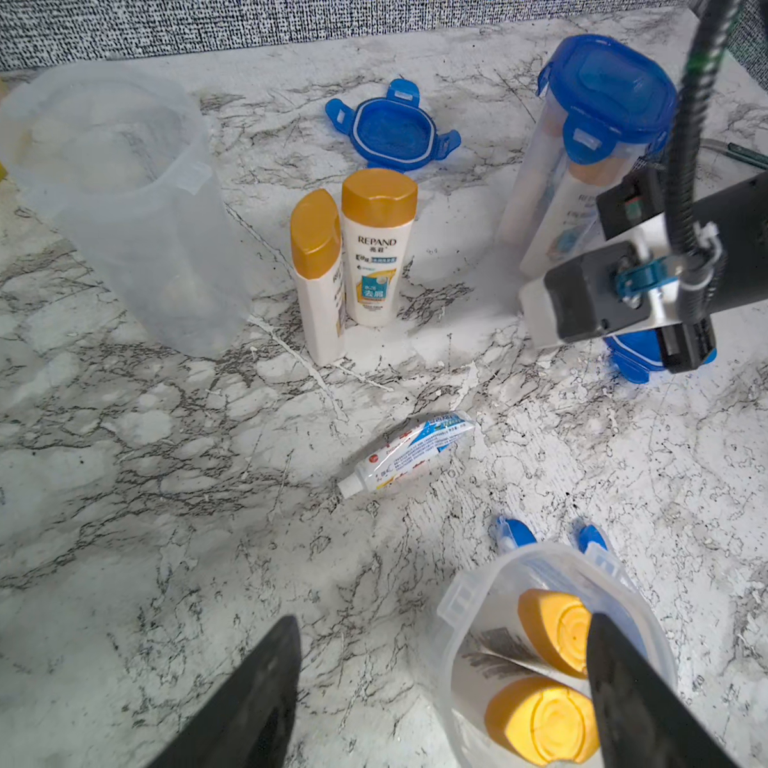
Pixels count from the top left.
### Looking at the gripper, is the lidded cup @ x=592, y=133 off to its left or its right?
right

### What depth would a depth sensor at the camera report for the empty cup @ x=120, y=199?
around 17.9 centimeters

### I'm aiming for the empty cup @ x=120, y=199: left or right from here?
left

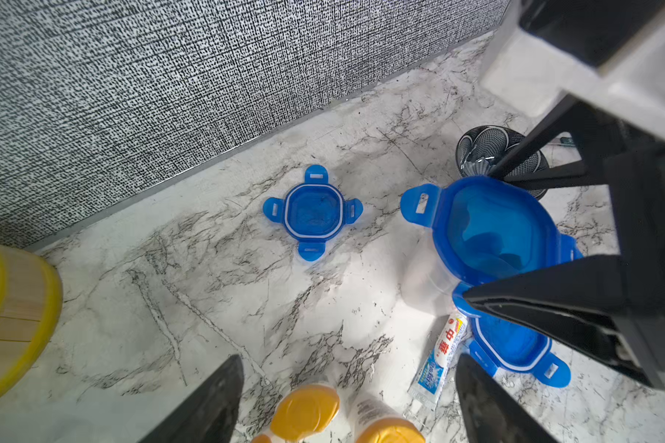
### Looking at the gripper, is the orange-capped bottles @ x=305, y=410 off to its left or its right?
left

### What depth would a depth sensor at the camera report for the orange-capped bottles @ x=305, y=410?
around 14.5 centimeters

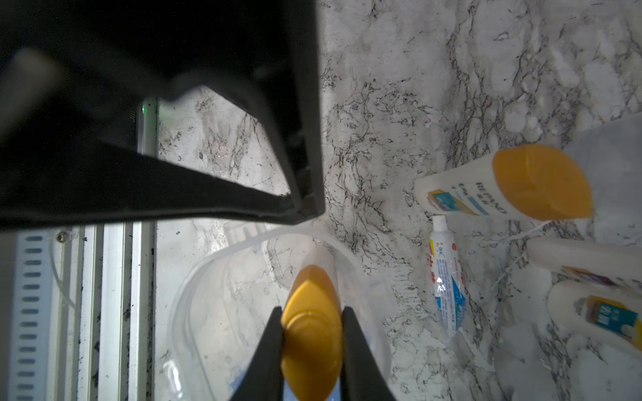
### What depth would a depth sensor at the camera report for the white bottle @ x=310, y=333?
around 7.8 centimeters

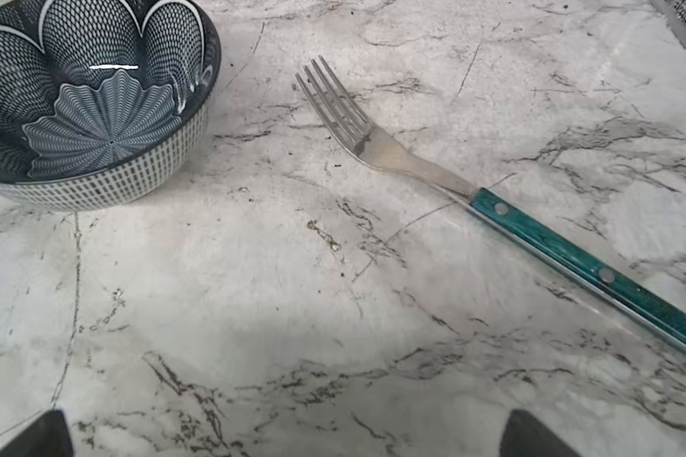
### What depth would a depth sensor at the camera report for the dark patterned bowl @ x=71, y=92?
around 22.0 centimeters

